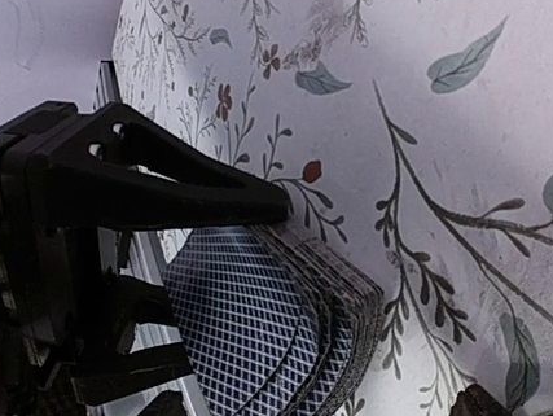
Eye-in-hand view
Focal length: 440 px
the deck near 273,333 depth: 5 inches
more remote of the point at 376,320 and the point at 92,66: the point at 92,66
the point at 369,27 distance to camera: 5 inches
the point at 289,134 or the point at 4,77 farther away: the point at 4,77
depth of the point at 48,188: 4 inches
the point at 485,288 depth from viewpoint: 4 inches
d(the point at 4,77, the point at 376,320): 24 inches
